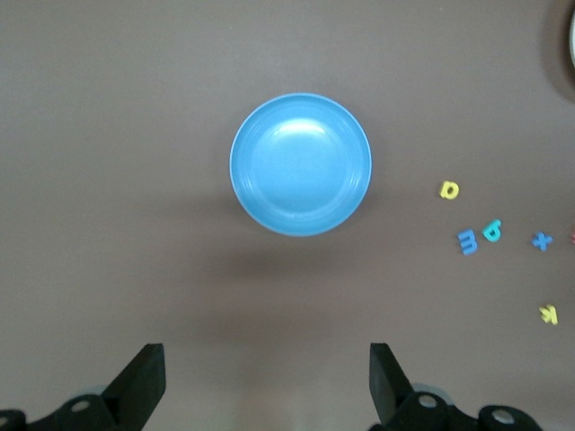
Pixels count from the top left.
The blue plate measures 19.6 cm across.
